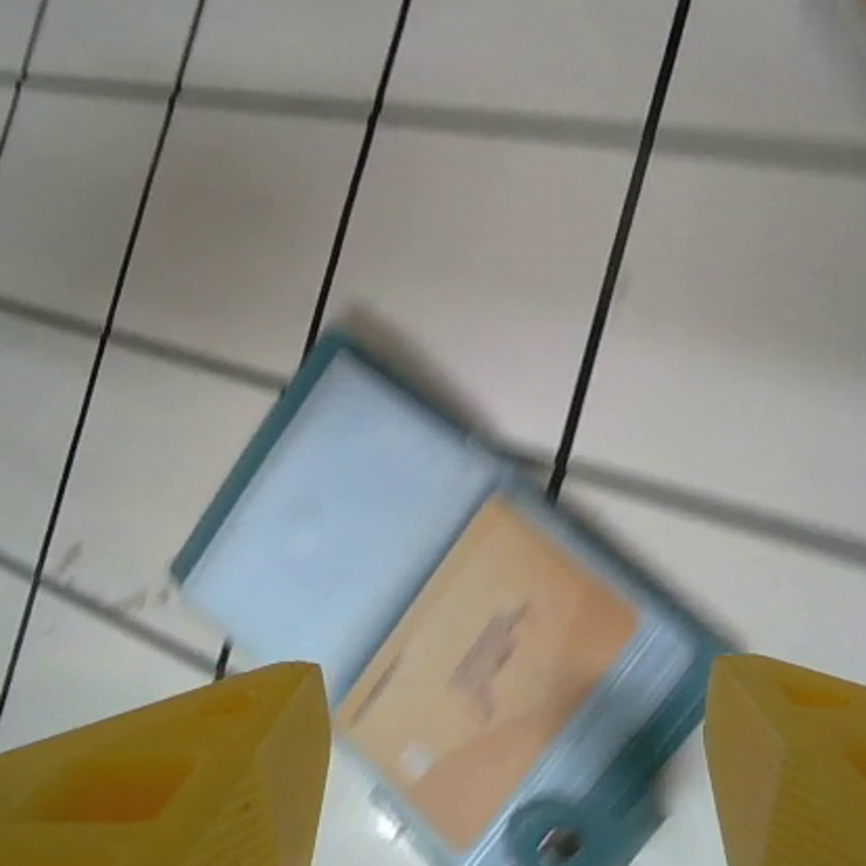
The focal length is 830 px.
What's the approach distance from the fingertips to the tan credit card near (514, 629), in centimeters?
10.7 centimeters.
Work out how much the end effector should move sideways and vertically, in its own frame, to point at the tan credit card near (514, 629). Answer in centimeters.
Right by 0.2 centimeters, down by 8.7 centimeters.
